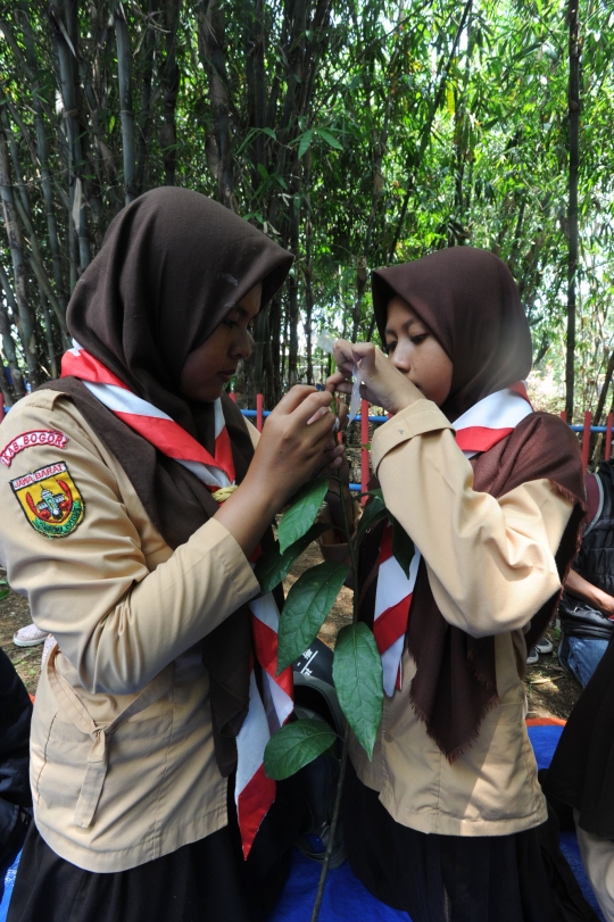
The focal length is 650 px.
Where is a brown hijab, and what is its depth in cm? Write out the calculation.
Location: (148, 355)
Opposite edges: (157, 191), (225, 773)
Size in pixels = √((225 - 157)² + (773 - 191)²) = 586 px
Actual size ≈ 68.0 cm
Depth = focal length × actual size / size in pixels = 650 × 68.0 / 586 = 75.4 cm
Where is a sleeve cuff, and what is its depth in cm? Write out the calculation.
Location: (407, 428)
Opposite edges: (371, 450), (439, 409)
Size in pixels = √((439 - 371)² + (450 - 409)²) = 79 px
Actual size ≈ 8.5 cm
Depth = focal length × actual size / size in pixels = 650 × 8.5 / 79 = 69.9 cm
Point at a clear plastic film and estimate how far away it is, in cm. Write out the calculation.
Location: (355, 396)
Opposite edges: (323, 330), (359, 408)
Size in pixels = √((359 - 323)² + (408 - 330)²) = 86 px
Actual size ≈ 10.3 cm
Depth = focal length × actual size / size in pixels = 650 × 10.3 / 86 = 77.8 cm
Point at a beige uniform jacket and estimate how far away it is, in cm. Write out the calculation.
Location: (480, 604)
Opposite edges: (436, 406), (466, 832)
Size in pixels = √((466 - 436)² + (832 - 406)²) = 427 px
Actual size ≈ 45.1 cm
Depth = focal length × actual size / size in pixels = 650 × 45.1 / 427 = 68.7 cm
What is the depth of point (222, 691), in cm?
73.4
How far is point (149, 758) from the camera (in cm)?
72.0
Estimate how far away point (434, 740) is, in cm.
74.1
